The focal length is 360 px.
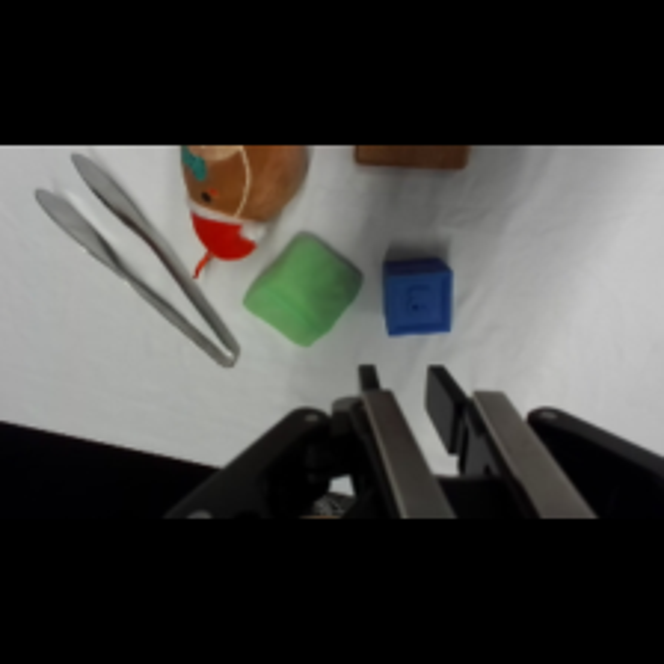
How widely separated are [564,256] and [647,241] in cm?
7.1

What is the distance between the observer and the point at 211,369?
0.412 m

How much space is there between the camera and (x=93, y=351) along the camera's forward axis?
0.413m

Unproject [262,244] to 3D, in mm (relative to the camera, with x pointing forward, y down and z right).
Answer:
(353, -91, -70)

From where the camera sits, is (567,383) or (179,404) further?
(179,404)

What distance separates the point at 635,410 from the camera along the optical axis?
0.399 metres

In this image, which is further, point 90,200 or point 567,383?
point 567,383

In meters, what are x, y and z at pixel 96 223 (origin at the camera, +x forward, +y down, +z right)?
(0.355, -0.112, -0.235)

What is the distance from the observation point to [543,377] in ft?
1.280

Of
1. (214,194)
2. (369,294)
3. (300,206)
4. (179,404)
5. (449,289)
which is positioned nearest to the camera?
(214,194)

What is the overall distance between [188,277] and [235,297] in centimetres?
5.1

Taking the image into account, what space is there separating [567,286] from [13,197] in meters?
0.547

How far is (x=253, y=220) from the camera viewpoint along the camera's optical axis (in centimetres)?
28.6

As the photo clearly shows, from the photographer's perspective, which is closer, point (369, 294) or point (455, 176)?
point (455, 176)

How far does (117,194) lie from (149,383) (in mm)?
211

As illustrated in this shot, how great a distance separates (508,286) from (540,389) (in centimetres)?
13.0

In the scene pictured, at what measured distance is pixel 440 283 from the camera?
1.003 feet

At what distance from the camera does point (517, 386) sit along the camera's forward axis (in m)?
0.396

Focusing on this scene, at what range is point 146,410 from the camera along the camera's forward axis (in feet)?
1.448

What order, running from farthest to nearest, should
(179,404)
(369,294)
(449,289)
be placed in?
(179,404)
(369,294)
(449,289)

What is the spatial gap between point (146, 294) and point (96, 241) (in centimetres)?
7.0

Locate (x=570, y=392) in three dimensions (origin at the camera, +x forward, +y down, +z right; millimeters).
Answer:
(395, 62, 262)

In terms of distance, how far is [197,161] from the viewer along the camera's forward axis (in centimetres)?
26.2
